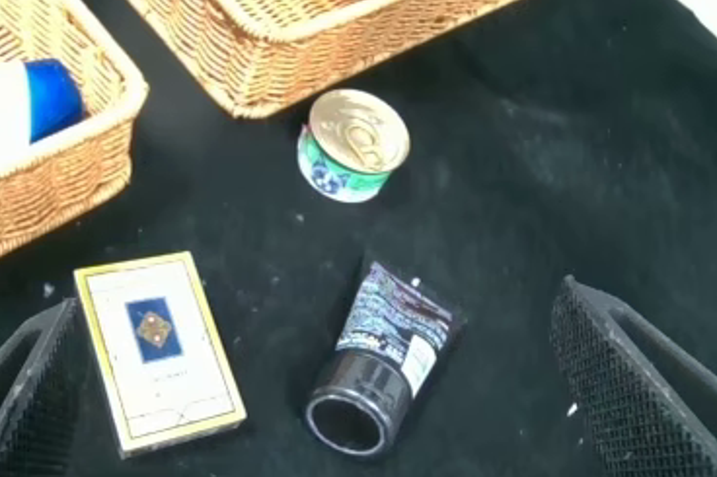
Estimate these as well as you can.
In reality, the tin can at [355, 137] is 6 centimeters wide.
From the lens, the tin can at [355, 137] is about 38 centimeters away.
